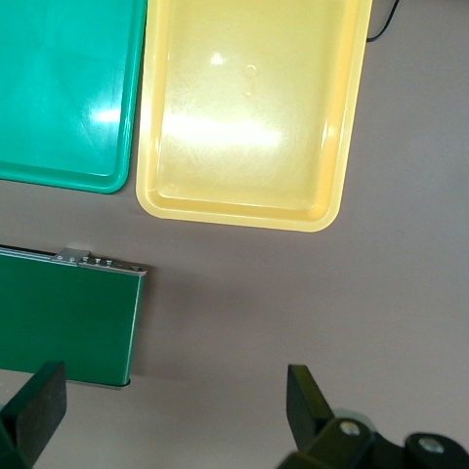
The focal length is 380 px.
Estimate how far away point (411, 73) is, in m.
0.489
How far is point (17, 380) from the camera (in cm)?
55.2
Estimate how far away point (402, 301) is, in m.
0.543
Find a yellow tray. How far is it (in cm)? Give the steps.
Location: (251, 85)
Opposite edges: (142, 100), (353, 117)
Apparent size = √((353 − 142)² + (117 − 100)²) = 212 px
True size ≈ 26.4 cm
Distance from the camera = focal length × true size / apparent size = 380 × 26.4 / 212 = 47.3 cm
